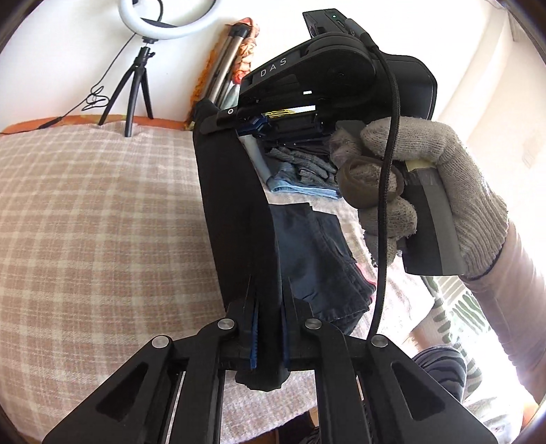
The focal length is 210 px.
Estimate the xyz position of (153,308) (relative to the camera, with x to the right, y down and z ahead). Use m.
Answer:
(-0.117, 0.084, 0.174)

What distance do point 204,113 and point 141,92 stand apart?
0.384 meters

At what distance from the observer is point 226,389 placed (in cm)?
14.9

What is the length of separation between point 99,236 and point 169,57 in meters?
0.445

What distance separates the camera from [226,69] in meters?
0.387

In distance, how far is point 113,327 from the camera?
138mm

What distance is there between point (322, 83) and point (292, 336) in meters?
0.130

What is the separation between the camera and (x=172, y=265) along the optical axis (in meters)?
0.219

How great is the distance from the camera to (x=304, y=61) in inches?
3.46

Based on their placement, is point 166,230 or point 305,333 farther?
point 166,230

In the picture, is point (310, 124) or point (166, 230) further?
point (166, 230)

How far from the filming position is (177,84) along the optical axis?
41.9cm

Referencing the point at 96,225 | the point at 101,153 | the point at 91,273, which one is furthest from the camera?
the point at 101,153

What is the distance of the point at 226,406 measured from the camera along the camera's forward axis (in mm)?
136

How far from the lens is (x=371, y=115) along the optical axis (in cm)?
11.5

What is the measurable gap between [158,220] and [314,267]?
0.229m

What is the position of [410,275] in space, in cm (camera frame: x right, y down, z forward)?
(36.0, 13.8, 46.4)

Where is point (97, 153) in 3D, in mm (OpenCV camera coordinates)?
(-310, -124, 271)

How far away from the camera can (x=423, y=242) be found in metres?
0.097

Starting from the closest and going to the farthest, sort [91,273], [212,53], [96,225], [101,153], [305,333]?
[305,333], [91,273], [96,225], [101,153], [212,53]

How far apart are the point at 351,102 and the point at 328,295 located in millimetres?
240

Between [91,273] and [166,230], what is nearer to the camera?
[91,273]

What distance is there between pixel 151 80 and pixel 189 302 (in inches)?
20.12
